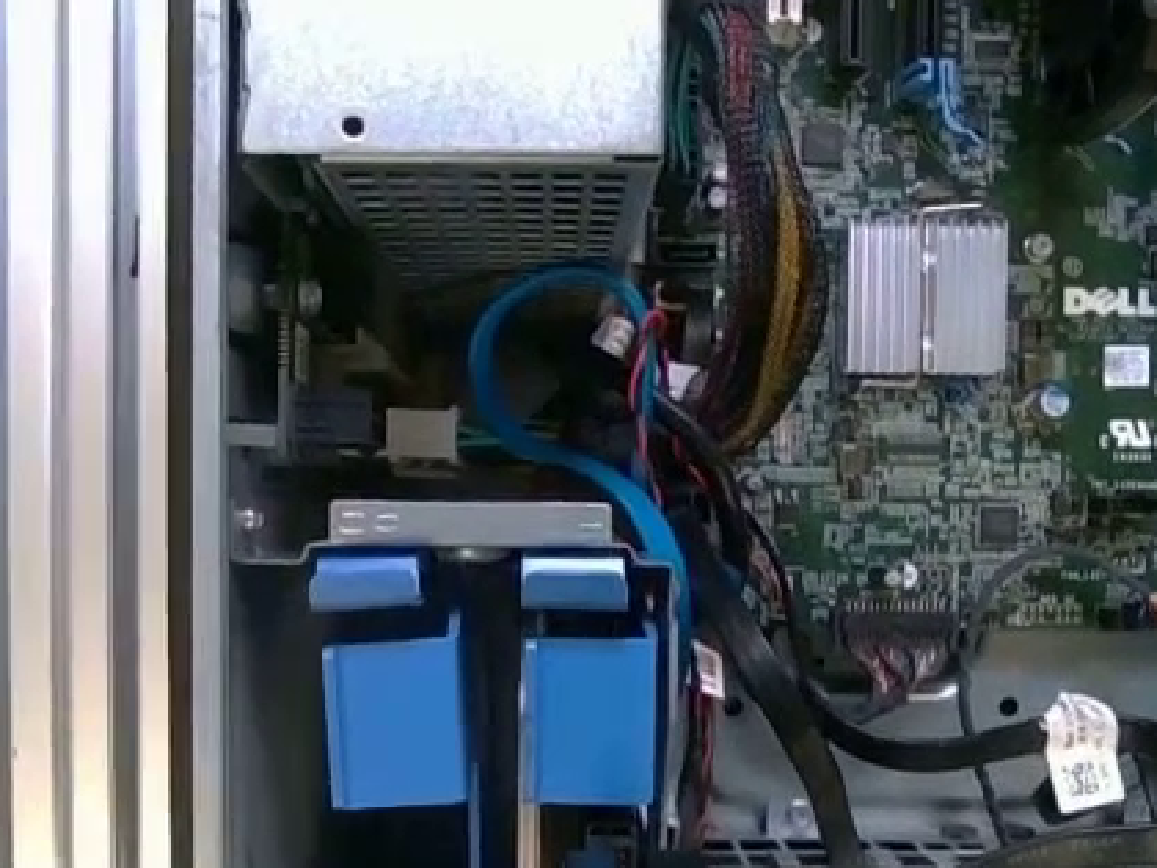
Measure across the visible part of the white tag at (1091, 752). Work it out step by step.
Physical span: about 1.4 cm
Endpoints: (1045, 756), (1119, 750)
Apparent span = sqrt((1119 - 1045)^2 + (756 - 750)^2) = 74 px
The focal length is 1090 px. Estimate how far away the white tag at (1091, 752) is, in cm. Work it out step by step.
Depth = focal length * physical span / apparent span = 1090 * 1.4 / 74 = 20.6 cm
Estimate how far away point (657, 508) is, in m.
0.22
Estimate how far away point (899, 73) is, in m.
0.30
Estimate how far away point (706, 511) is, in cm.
23.7
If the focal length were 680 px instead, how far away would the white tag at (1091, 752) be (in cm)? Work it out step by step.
Depth = focal length * physical span / apparent span = 680 * 1.4 / 74 = 12.9 cm
